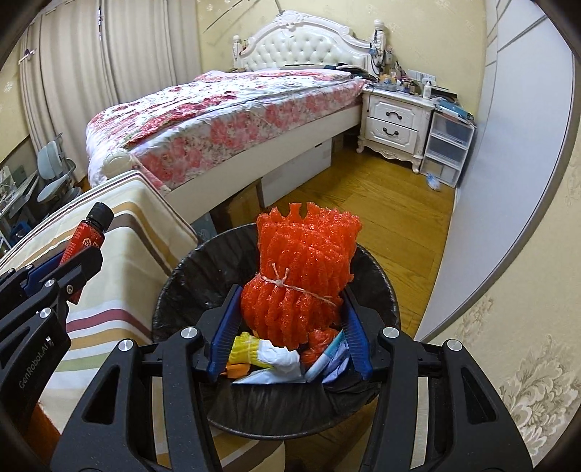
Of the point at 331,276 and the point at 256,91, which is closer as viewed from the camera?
the point at 331,276

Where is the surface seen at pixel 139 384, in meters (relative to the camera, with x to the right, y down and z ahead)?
(-0.052, 0.051, 0.050)

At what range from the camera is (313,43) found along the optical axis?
60.64 inches

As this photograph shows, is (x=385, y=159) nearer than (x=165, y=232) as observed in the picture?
No

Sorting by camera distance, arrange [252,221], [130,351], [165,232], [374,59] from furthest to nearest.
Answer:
[374,59], [252,221], [165,232], [130,351]

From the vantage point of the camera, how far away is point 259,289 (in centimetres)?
9.7

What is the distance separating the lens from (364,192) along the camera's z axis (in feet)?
4.29

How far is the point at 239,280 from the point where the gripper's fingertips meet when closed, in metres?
0.18

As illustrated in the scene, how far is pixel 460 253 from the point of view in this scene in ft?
2.01

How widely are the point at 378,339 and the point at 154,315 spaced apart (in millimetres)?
233

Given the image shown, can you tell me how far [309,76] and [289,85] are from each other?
41.8 cm

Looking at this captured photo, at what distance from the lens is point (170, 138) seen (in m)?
0.58

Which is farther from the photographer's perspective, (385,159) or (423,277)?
(385,159)

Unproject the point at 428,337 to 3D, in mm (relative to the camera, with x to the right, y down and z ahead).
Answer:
(386, 288, 495)

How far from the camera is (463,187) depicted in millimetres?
1115

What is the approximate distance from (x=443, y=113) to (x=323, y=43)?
1262mm

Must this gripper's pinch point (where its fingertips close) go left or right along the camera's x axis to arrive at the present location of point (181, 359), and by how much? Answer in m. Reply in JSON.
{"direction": "left", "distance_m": 0.037}

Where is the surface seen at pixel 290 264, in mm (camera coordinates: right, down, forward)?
(0, 12, 90)

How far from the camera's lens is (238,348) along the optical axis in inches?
10.54

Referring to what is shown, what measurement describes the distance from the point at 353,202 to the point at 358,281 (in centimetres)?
103.9

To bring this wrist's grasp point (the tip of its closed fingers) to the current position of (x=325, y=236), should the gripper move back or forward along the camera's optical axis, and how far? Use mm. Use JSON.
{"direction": "back", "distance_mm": 33}

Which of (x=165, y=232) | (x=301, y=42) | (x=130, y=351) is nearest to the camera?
(x=130, y=351)

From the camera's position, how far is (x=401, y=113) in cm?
126.5

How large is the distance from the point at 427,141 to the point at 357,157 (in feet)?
1.89

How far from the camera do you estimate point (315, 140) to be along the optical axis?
121.8cm

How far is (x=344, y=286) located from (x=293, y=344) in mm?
35

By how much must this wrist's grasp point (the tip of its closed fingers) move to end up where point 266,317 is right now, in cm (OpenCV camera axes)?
(-1.2, -0.1, -3.8)
